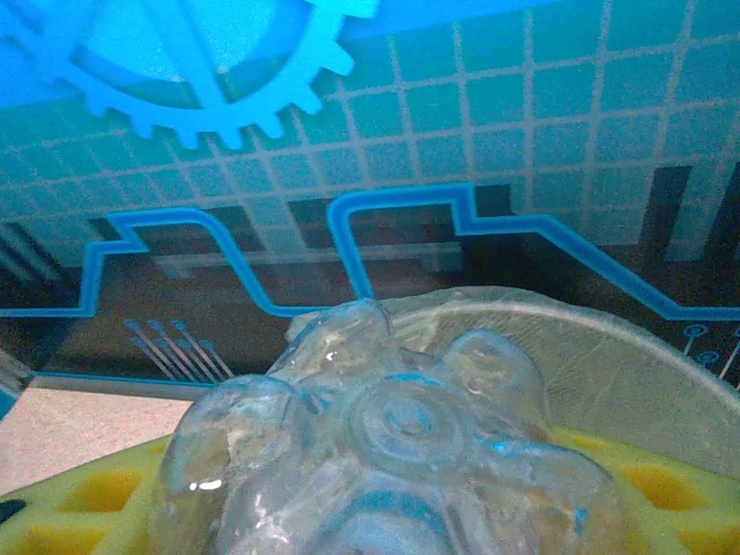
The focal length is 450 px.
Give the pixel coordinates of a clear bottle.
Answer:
(382, 463)

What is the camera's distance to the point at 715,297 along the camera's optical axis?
352 millimetres

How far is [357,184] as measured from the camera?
34.0 cm

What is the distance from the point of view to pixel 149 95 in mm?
317

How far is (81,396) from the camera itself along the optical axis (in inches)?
26.77

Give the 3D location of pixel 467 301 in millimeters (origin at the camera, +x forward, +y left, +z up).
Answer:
(262, -55, -11)

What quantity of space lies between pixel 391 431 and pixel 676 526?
0.125 ft

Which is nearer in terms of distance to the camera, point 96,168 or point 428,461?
point 428,461

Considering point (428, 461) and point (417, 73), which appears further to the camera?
point (417, 73)

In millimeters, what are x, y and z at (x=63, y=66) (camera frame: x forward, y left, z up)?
(313, 216, 151)

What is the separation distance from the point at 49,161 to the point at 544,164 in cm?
40.0

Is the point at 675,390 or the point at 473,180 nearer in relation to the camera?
the point at 675,390

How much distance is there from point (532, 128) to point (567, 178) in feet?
0.148

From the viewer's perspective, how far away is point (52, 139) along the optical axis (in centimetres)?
36.5

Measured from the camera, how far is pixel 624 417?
0.254 m

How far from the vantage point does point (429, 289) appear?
41.1 cm

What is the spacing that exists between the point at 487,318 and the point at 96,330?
0.554m

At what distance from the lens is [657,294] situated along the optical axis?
363mm
